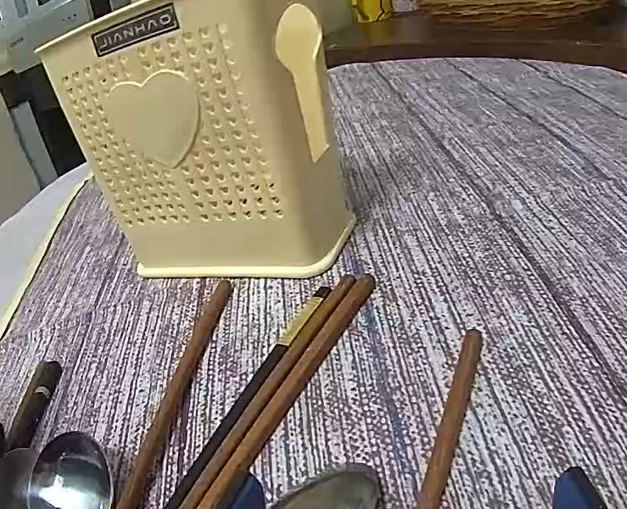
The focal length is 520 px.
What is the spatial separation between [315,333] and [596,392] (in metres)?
0.12

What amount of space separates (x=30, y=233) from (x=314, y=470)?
40.4cm

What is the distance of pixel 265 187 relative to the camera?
24.5 cm

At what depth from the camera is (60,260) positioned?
0.38 meters

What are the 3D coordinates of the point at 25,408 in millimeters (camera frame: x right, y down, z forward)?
(-152, 71, 232)

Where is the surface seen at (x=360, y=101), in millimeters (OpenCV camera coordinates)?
(41, -152, 500)

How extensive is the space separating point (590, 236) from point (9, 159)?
1086 mm

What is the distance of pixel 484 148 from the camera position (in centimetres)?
35.0

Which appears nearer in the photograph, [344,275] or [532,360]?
[532,360]

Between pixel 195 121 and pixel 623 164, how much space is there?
0.853ft

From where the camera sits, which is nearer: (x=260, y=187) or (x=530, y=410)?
(x=530, y=410)

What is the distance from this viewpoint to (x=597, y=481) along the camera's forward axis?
13.2cm

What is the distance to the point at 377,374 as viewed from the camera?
0.20 metres

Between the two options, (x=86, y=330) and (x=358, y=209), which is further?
(x=358, y=209)

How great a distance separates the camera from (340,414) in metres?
0.18

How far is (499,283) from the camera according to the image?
0.22 meters

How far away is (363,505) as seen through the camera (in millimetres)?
147
